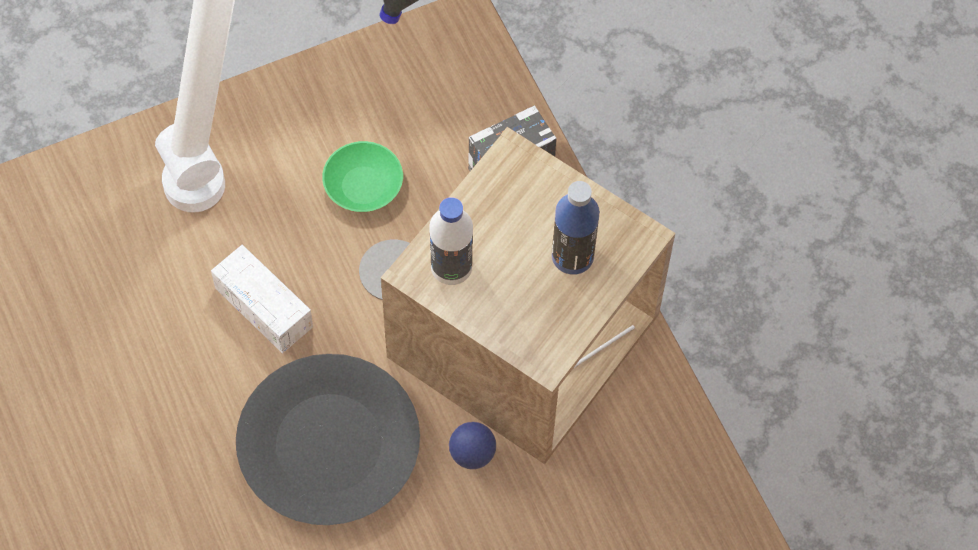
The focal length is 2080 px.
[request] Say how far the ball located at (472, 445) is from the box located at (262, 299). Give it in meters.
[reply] 0.38
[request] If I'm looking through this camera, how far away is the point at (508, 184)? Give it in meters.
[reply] 2.85
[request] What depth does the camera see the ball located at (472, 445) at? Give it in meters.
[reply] 2.89
